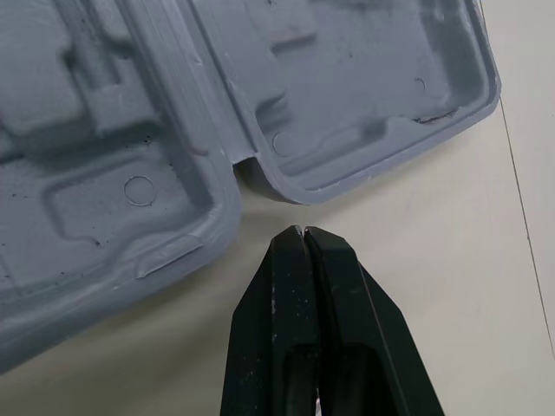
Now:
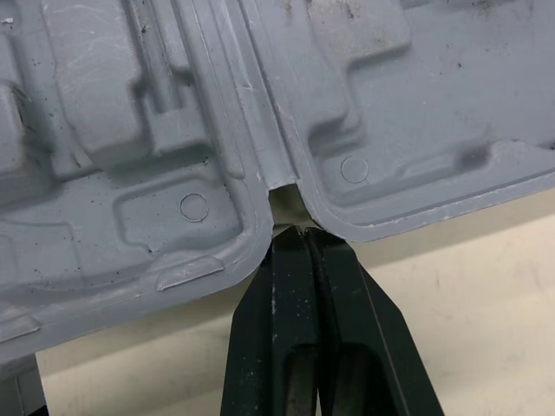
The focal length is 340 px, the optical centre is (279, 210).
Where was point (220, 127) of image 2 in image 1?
moved
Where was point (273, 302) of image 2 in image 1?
on the gripper
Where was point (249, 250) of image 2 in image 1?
moved
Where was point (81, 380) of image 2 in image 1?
out of view
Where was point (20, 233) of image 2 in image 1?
out of view
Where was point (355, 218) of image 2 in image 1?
moved
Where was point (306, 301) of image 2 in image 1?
on the gripper
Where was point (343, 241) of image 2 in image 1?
on the gripper
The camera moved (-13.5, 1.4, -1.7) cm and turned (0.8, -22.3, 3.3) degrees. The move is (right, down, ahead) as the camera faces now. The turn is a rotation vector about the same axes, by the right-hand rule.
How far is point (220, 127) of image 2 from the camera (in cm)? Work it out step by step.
Same point in image 1: it moved, so can't triangulate
Depth by eye: about 8.1 cm
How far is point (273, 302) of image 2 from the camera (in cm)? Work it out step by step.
Same point in image 1: it moves with the camera, so can't triangulate
Depth by eye: about 6.5 cm
